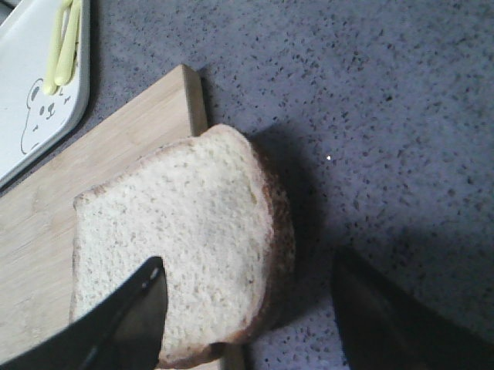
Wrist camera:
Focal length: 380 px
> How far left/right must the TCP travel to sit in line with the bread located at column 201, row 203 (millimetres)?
23 left
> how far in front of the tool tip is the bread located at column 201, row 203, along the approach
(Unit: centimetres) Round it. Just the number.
6
